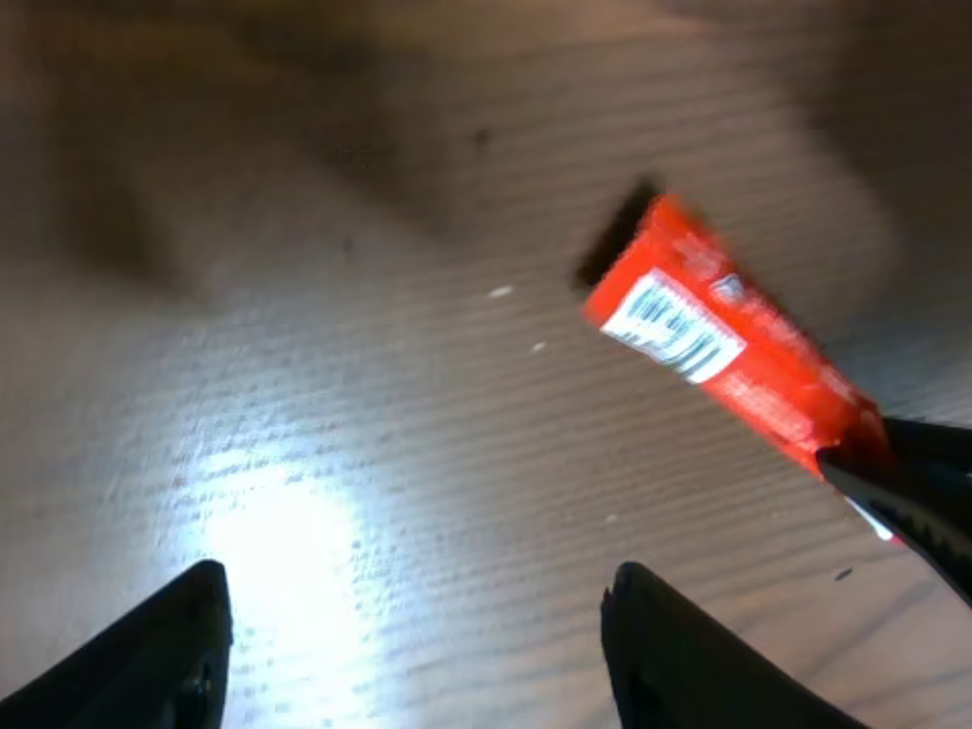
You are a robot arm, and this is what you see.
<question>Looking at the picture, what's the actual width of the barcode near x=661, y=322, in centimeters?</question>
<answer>1.7 centimeters.</answer>
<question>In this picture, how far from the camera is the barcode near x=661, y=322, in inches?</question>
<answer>6.2 inches.</answer>
